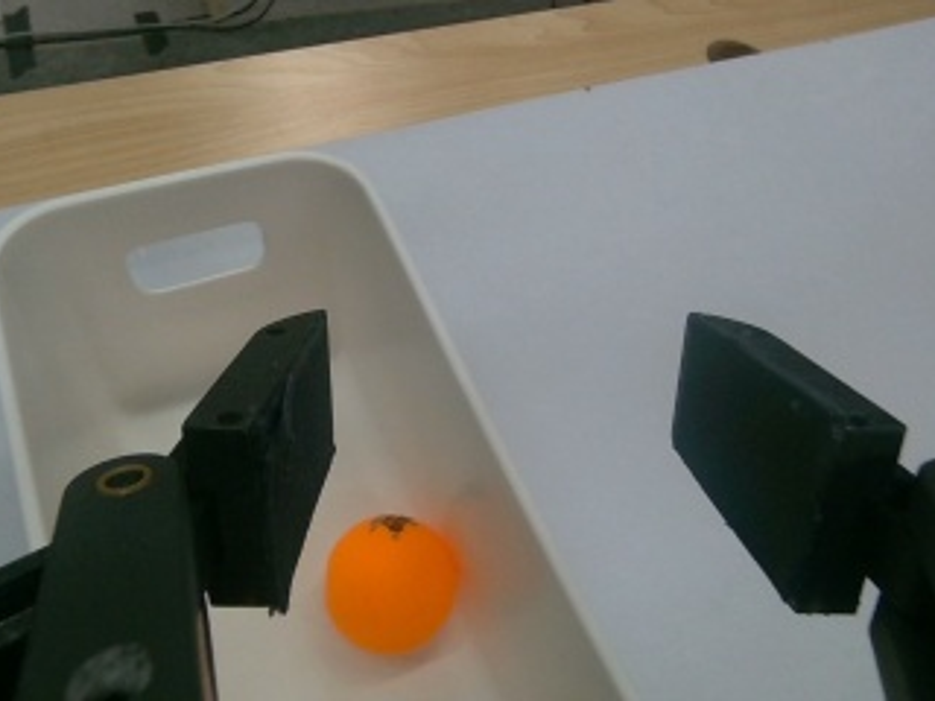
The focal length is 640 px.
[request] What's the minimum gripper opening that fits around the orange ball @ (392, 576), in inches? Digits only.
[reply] 1.6
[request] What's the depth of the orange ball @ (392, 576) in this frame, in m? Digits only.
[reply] 0.195
